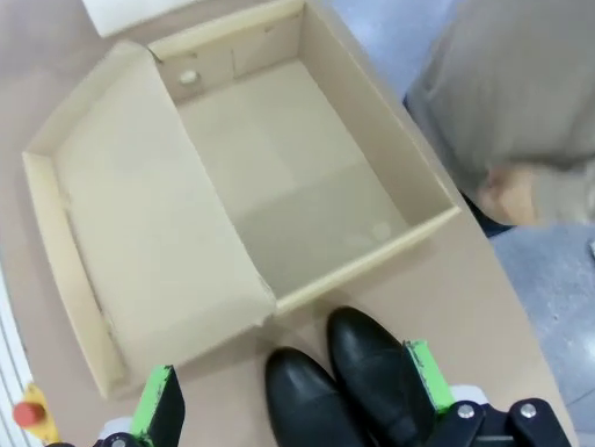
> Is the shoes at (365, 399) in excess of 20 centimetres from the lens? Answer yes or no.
Yes
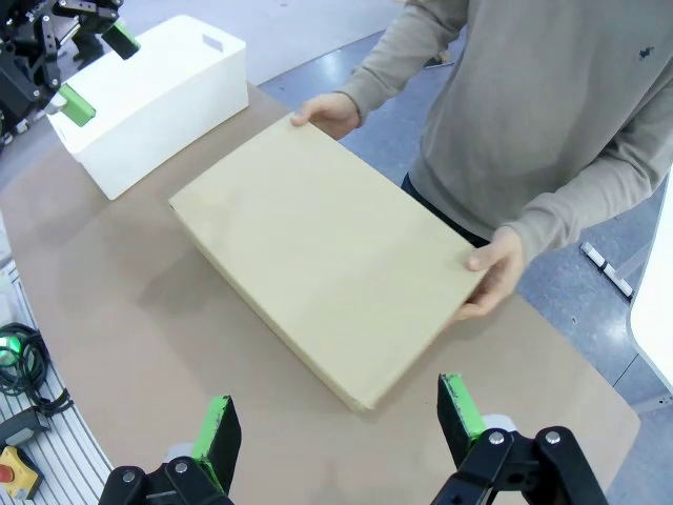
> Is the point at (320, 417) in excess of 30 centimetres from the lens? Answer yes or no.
Yes
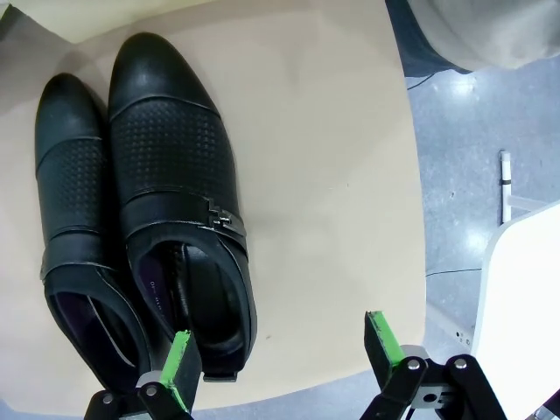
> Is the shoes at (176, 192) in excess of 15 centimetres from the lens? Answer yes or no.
Yes
